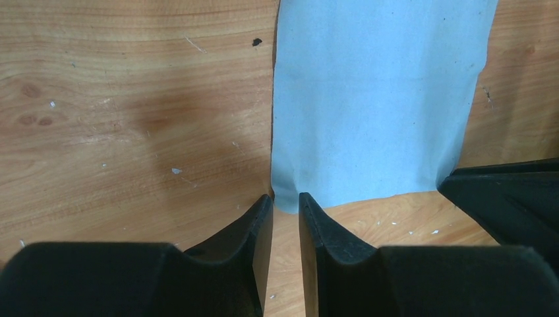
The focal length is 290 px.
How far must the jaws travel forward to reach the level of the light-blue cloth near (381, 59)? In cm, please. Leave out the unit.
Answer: 5.7
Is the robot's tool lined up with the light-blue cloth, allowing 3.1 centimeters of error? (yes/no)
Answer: no
